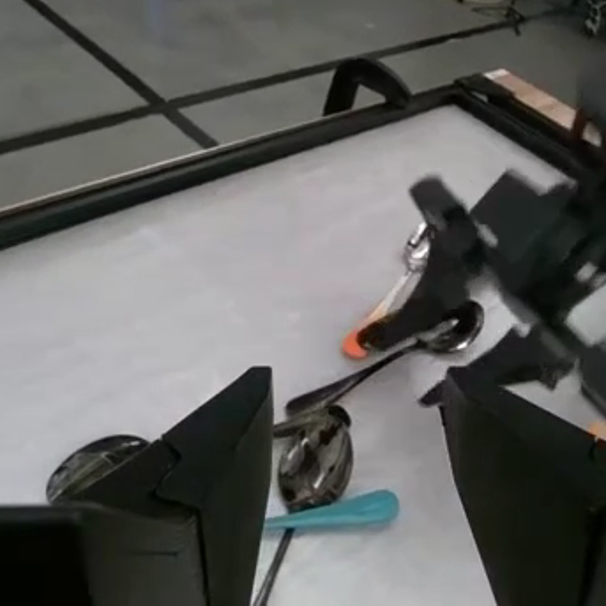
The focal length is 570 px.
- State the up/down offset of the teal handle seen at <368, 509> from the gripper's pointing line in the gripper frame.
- down by 0.155 m
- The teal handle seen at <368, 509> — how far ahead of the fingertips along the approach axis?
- ~0.149 m
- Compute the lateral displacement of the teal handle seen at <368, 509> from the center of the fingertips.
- right by 0.022 m
